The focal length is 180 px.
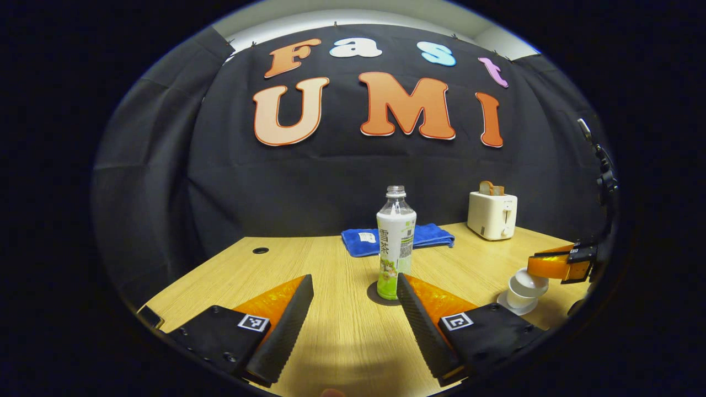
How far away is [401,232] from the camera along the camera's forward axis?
0.784 feet

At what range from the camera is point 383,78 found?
524 millimetres

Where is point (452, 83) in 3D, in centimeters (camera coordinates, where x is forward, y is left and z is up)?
(52.4, -45.0, 61.3)

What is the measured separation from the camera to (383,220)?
0.248 m

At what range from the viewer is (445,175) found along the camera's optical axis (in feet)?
1.948

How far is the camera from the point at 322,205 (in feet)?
2.009

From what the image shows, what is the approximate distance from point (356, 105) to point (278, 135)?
0.308 metres

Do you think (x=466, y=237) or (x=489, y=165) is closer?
(x=466, y=237)

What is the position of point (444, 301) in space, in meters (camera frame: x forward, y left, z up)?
(0.086, -0.060, -0.073)

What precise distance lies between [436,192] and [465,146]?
256 millimetres

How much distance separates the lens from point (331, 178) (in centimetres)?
59.6

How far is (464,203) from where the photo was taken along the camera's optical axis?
24.81 inches

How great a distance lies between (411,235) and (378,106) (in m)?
0.540

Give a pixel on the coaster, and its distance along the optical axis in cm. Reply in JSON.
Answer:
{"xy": [374, 295], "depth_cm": 28.1}

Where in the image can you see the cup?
(524, 290)

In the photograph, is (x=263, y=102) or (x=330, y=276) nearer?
(x=330, y=276)

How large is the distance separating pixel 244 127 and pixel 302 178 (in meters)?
0.358

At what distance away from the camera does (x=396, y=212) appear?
0.797 feet

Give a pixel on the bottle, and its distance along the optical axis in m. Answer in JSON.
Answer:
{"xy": [395, 242], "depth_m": 0.243}

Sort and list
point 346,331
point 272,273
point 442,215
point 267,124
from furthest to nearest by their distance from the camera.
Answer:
point 442,215 > point 267,124 > point 272,273 > point 346,331
